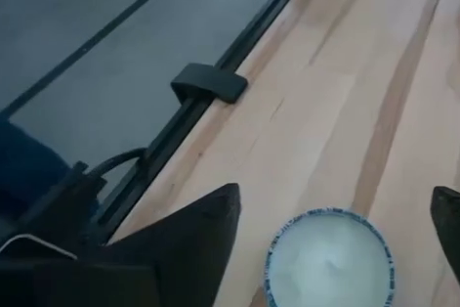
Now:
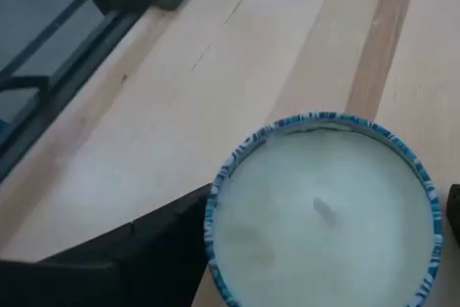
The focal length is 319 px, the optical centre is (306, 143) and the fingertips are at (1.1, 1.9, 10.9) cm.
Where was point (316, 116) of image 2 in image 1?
[331, 211]
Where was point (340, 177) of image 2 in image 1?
[342, 248]
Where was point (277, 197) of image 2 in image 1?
[305, 257]
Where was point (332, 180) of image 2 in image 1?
[337, 249]
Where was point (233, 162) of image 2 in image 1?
[282, 233]
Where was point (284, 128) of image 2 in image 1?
[312, 215]
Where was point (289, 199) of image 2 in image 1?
[312, 259]
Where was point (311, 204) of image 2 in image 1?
[324, 263]
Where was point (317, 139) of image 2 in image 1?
[331, 221]
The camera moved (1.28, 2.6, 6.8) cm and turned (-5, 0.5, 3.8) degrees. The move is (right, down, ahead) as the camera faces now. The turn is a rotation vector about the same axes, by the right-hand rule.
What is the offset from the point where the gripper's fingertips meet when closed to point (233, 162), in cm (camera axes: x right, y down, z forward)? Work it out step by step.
Match in image 1: (282, 233)
Lens distortion: small
With the camera's turn undone = (282, 233) rotated by (5, -0.5, -3.8) degrees = (285, 205)
Disparity in x = 285 - 233 = 52 px
Pixels from centre = 285 - 306 = -21 px
Depth = (focal length * move right - pixels from centre * move ahead) / disparity = (319 * 1.28 - (-21) * 6.8) / 52 = (408.32 - (-142.8)) / 52 = 551.12 / 52 = 10.6 cm
Right of the camera = (x - centre x) * depth / focal length = (233 - 306) * 10.6 / 319 = -2.4 cm
Down from the camera = (y - centre y) * depth / focal length = (162 - 143) * 10.6 / 319 = 0.6 cm
From the fingertips = (right, down, depth) - fingertips = (-2.4, 0.6, 10.6) - (1.1, 1.9, 10.9) = (-3.5, -1.3, -0.3) cm
Between the fingers? maybe
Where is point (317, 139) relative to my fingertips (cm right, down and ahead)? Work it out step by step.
Match in image 1: (331, 221)
Lens distortion: small
With the camera's turn undone = (331, 221) rotated by (5, -0.5, -3.8) degrees = (332, 190)
Disparity in y = 190 - 139 = 51 px
Pixels from centre = 190 - 143 = 47 px
Depth = (focal length * move down - pixels from centre * move ahead) / disparity = (319 * 2.6 - 47 * 6.8) / 51 = (829.4 - 319.6) / 51 = 509.8 / 51 = 10.0 cm
Right of the camera = (x - centre x) * depth / focal length = (317 - 306) * 10.0 / 319 = 0.3 cm
Down from the camera = (y - centre y) * depth / focal length = (139 - 143) * 10.0 / 319 = -0.1 cm
From the fingertips = (right, down, depth) - fingertips = (0.3, -0.1, 10.0) - (1.1, 1.9, 10.9) = (-0.8, -2.0, -0.9) cm
Between the fingers? no
